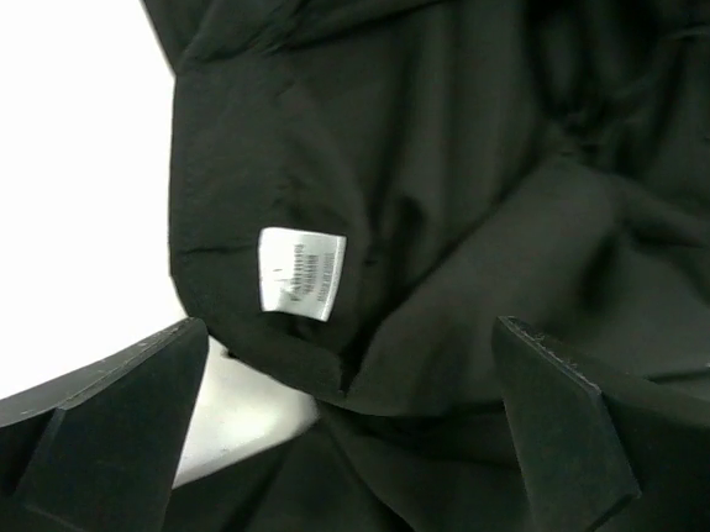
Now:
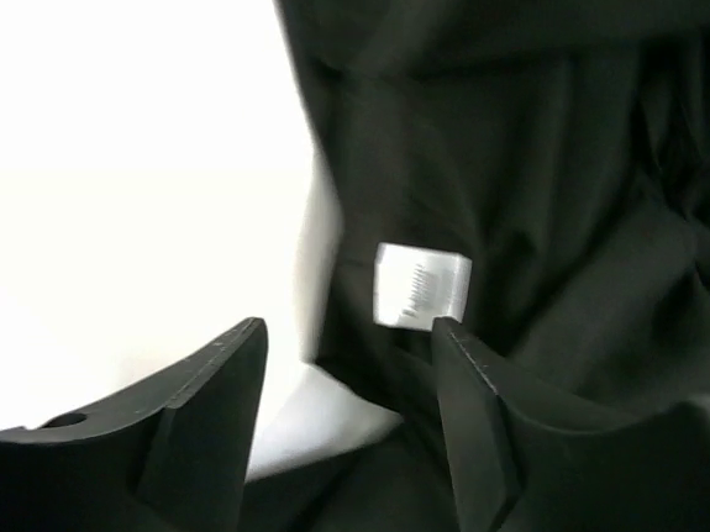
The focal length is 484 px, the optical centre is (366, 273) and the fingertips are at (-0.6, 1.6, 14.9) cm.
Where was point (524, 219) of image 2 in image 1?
[413, 185]
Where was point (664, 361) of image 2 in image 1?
[596, 320]
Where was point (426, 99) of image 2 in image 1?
[297, 67]
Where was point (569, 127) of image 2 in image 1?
[458, 79]
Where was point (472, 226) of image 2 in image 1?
[355, 203]
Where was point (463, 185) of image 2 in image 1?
[344, 157]
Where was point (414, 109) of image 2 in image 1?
[285, 80]
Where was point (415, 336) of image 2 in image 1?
[301, 321]
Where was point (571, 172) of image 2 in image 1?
[466, 128]
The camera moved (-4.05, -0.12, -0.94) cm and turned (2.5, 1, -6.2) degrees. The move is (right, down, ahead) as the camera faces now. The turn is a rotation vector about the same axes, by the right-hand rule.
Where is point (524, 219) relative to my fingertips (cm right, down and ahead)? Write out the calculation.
Match in image 1: (413, 185)
Lens distortion: small
Corrected for the turn = (413, 185) rotated by (-2.5, -1, 6.2) degrees = (412, 212)
Shift in x = 412 - 524 = -112 px
Pixels from centre = 412 - 366 = 46 px
Depth = (focal length * move right - pixels from centre * move ahead) / shift = (484 * (-4.05) - 46 * (-0.94)) / (-112) = (-1960.2 - (-43.24)) / (-112) = -1916.96 / (-112) = 17.1 cm
Right of the camera = (x - centre x) * depth / focal length = (524 - 366) * 17.1 / 484 = 5.6 cm
Down from the camera = (y - centre y) * depth / focal length = (219 - 273) * 17.1 / 484 = -1.9 cm
From the fingertips = (right, down, depth) - fingertips = (5.6, -1.9, 17.1) - (-0.6, 1.6, 14.9) = (6.2, -3.5, 2.2) cm
Between the fingers? no
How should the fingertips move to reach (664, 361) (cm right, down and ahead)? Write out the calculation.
Match in image 1: (596, 320)
Lens distortion: small
Corrected for the turn = (596, 320) rotated by (-2.5, -1, 6.2) degrees = (580, 365)
Shift in x = 580 - 664 = -84 px
Pixels from centre = 580 - 366 = 214 px
Depth = (focal length * move right - pixels from centre * move ahead) / shift = (484 * (-4.05) - 214 * (-0.94)) / (-84) = (-1960.2 - (-201.16)) / (-84) = -1759.04 / (-84) = 20.9 cm
Right of the camera ~ 13.0 cm
Down from the camera ~ 3.9 cm
From the fingertips = (right, down, depth) - fingertips = (13.0, 3.9, 20.9) - (-0.6, 1.6, 14.9) = (13.6, 2.3, 6.0) cm
Between the fingers? no
